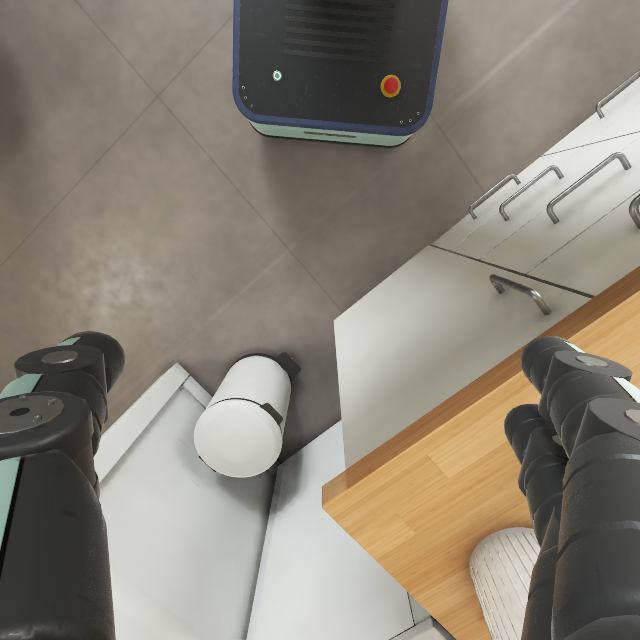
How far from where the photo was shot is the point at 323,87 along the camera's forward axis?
879mm

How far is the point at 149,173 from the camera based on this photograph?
118.2cm

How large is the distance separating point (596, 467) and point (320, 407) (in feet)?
4.521

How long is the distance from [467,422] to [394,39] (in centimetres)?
87.9

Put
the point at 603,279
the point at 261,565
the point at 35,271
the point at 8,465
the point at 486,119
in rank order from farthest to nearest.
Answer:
the point at 35,271 → the point at 486,119 → the point at 261,565 → the point at 603,279 → the point at 8,465

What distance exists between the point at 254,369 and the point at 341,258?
47.2cm

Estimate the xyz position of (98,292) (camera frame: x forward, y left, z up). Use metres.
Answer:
(1.294, 0.777, 0.096)

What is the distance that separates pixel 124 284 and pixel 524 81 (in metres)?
1.427

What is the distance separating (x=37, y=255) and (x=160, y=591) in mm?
1119

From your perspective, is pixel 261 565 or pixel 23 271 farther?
pixel 23 271

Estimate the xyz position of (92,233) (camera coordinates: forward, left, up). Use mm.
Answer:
(1237, 763, 290)

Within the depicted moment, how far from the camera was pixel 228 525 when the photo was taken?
1066 millimetres

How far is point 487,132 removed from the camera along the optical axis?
1.136 meters

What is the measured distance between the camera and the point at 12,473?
67 millimetres

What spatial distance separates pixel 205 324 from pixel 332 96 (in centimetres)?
83.1

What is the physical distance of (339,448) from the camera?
1.240 metres

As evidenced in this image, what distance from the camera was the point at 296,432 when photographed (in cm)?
144.3

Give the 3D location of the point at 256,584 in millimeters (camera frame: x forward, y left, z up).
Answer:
(1010, 174, -724)

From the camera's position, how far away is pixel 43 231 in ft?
4.060

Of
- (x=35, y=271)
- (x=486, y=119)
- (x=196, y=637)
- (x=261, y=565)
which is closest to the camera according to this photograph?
(x=196, y=637)

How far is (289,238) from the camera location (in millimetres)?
1234

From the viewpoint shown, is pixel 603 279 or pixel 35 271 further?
pixel 35 271
